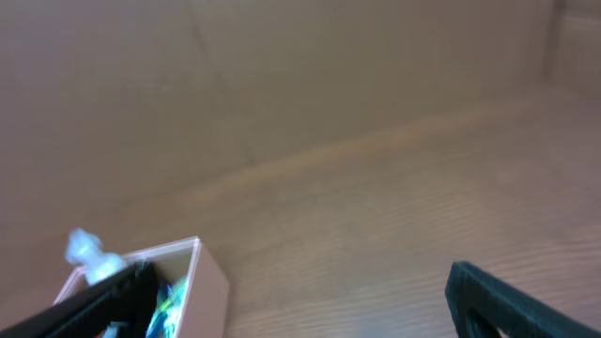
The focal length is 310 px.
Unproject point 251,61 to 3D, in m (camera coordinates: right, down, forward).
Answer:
(-0.089, -0.202, 0.579)

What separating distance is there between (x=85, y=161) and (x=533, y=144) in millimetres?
882

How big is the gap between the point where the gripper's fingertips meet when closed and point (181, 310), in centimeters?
27.9

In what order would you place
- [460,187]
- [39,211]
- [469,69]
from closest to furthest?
1. [460,187]
2. [469,69]
3. [39,211]

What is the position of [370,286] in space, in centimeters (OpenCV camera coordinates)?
(9.4, 15.4, 39.2)

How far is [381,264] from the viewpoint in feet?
1.356

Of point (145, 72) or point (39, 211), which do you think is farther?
point (39, 211)

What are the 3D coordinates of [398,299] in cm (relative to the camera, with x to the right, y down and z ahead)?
(12.3, 16.1, 36.9)

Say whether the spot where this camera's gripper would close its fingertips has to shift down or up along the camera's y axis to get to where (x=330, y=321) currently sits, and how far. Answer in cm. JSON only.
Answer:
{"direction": "down", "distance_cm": 15.3}

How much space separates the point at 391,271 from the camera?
40.1 centimetres

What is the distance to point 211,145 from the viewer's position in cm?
67.5

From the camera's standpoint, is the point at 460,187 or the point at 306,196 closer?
the point at 460,187

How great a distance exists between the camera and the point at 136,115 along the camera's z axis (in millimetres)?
619

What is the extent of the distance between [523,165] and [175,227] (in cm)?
62.5

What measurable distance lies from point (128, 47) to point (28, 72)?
19.1 centimetres

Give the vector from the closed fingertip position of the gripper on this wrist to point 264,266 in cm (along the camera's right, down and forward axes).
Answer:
(-5.1, 11.6, 37.1)

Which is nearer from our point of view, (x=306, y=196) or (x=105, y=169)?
(x=306, y=196)

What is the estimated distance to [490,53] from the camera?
611mm

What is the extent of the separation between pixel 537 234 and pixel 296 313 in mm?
324

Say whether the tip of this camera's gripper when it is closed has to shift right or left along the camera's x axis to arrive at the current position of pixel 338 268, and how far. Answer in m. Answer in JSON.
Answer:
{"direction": "right", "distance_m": 0.057}

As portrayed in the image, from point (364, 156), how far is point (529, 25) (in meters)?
0.404

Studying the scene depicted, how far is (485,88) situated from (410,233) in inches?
16.48

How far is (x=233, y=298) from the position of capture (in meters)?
0.435

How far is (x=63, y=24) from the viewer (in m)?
0.513

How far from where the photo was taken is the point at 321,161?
643 mm

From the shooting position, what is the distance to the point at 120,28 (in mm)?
525

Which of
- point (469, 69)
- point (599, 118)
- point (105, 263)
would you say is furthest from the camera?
point (469, 69)
